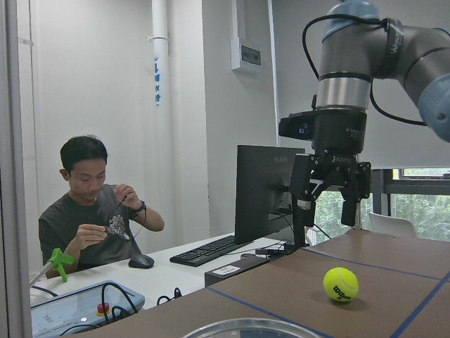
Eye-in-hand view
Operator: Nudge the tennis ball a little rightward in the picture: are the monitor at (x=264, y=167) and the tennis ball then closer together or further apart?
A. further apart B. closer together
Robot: A.
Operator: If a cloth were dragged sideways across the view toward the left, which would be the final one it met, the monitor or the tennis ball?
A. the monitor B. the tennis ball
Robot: A.
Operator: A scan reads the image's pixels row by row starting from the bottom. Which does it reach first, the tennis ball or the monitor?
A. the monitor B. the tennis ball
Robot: B.
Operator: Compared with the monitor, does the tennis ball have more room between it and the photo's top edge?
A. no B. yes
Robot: B.
